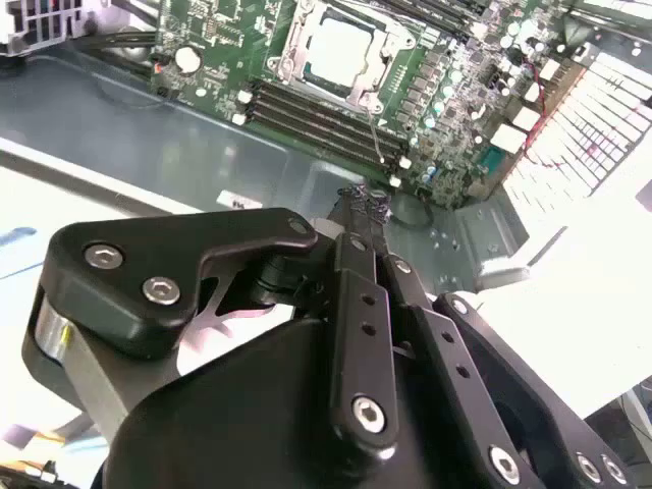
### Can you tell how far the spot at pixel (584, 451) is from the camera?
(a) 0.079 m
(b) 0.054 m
(a) 0.079 m

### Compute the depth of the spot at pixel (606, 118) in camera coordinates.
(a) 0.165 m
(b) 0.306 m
(a) 0.165 m

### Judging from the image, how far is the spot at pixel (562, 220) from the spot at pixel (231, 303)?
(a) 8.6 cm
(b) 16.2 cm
(b) 16.2 cm

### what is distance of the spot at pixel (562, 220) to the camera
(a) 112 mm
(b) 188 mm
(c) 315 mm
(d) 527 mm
(b) 188 mm

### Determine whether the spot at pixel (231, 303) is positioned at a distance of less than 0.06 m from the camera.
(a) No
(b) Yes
(a) No

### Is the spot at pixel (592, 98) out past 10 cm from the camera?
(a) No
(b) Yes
(b) Yes

